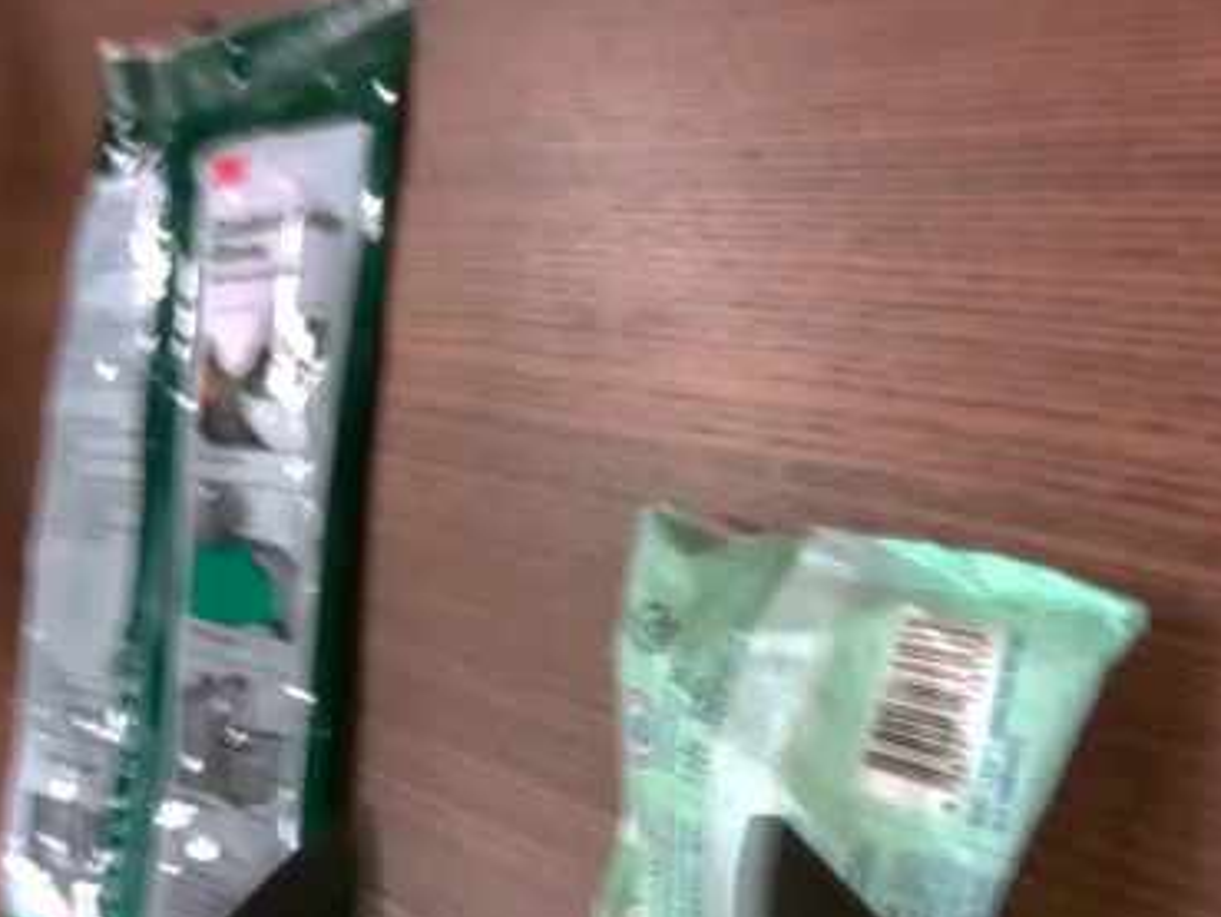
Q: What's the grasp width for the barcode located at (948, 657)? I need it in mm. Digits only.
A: 14
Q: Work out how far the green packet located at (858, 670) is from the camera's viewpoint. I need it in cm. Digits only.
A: 15.3
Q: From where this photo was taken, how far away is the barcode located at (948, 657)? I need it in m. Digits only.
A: 0.147
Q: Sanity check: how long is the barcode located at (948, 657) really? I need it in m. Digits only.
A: 0.026
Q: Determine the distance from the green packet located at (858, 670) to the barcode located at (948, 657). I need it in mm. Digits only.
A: 13
